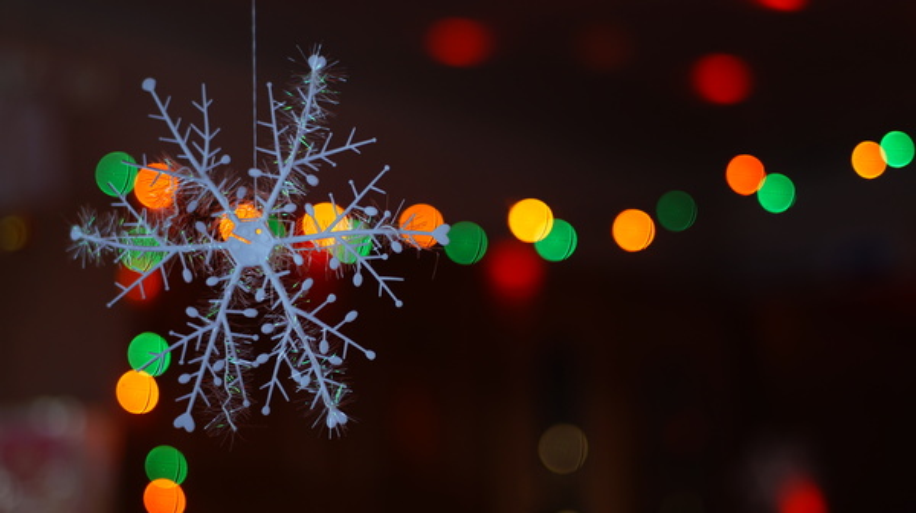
**Depth to the plastic snowflake, please. Measure in millimeters.**
441

**In this picture, how far from the camera is the surface at column 764, row 287 in millimeters?**
547

**Next, the distance between the plastic snowflake at column 254, row 255 and the surface at column 764, row 287. Measure in millimeters.**
201

